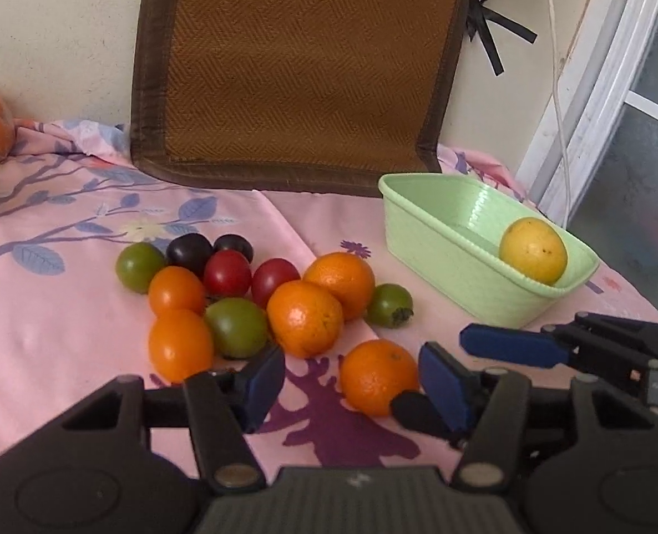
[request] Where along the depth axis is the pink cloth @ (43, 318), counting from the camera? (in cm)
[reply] 17.3
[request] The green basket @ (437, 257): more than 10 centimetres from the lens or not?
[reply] Yes
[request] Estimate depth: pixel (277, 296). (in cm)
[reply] 19.7
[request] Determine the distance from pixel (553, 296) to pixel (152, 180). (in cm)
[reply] 33.2
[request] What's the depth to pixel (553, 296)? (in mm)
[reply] 236
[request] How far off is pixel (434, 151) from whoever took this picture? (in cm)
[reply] 54.9
